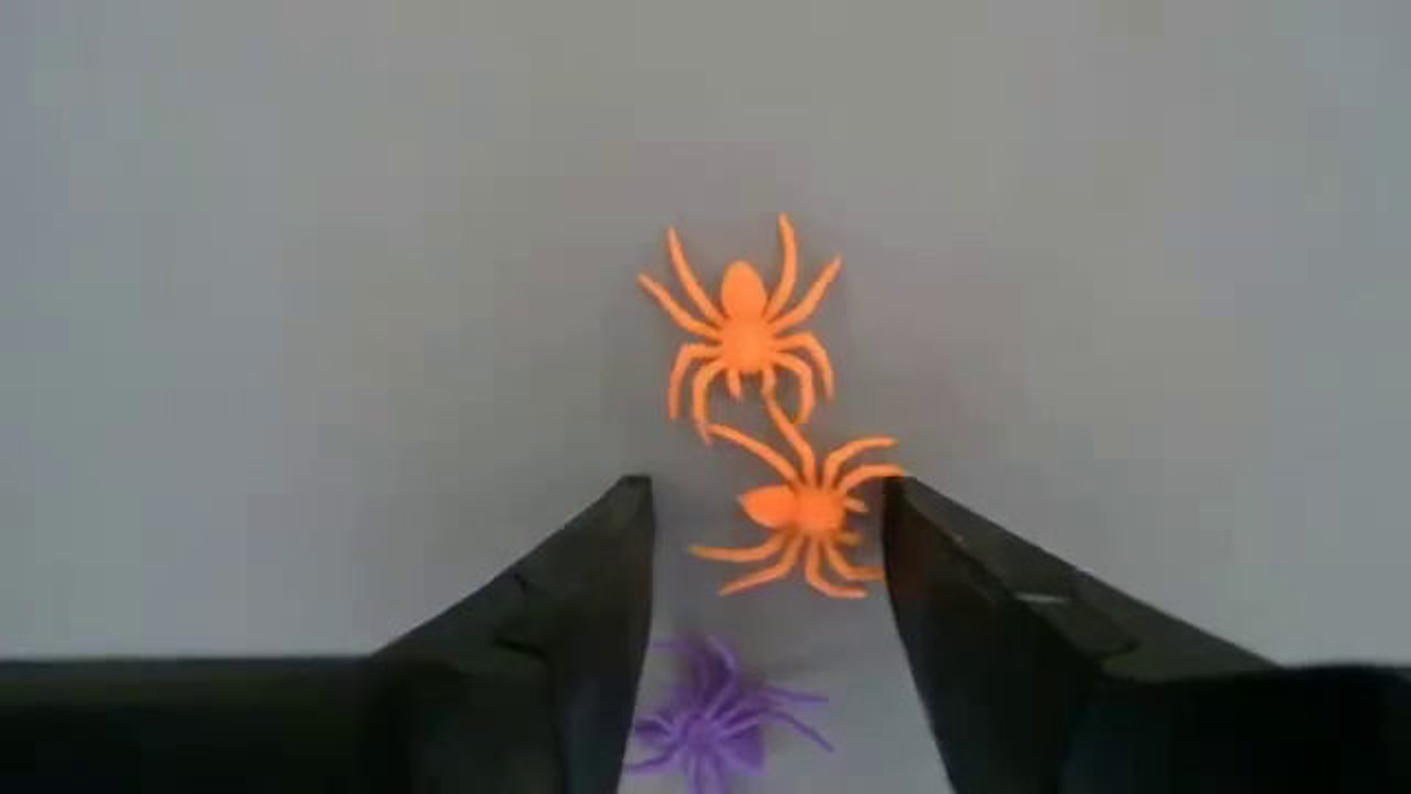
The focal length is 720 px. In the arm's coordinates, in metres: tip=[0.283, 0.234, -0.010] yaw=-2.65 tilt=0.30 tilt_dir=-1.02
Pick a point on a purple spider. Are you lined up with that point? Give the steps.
Purple spider: at (717, 711)
Spot straight below the gripper: (772, 519)
Offset right in the image ~ -0.008 m
Offset up in the image ~ -0.028 m
Image right, in the arm's axes = (cos(yaw), sin(yaw)) = (cos(-2.65), sin(-2.65)) = (-0.882, -0.472)
Image up, in the arm's axes = (-sin(yaw), cos(yaw)) = (0.472, -0.882)
Move = offset right * image right + offset up * image up = -0.008 * (-0.882, -0.472) + (-0.028) * (0.472, -0.882) = (-0.006, 0.028) m
Target = tip + move = (0.283, 0.234) + (-0.006, 0.028) = (0.277, 0.262) m
Length of the move = sqrt((-0.006)**2 + 0.028**2) = 0.029 m
Lined up (within 0.02 m)? 0.029 >= 0.02, so no
